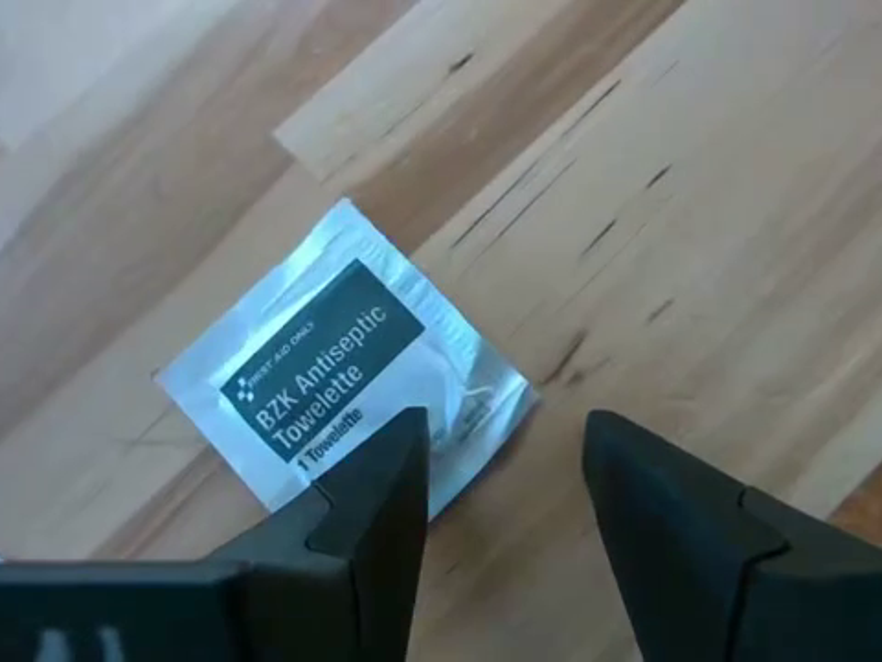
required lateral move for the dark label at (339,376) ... left
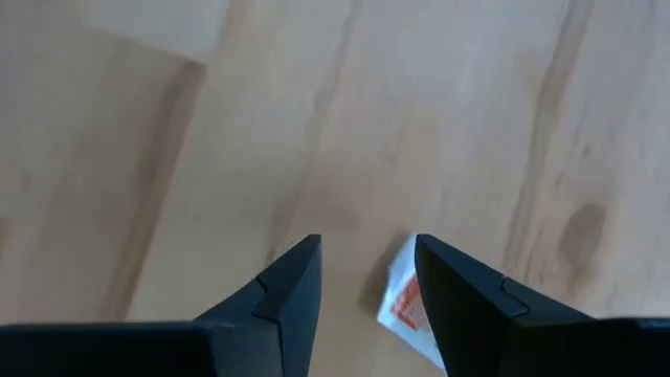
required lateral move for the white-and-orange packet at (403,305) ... right
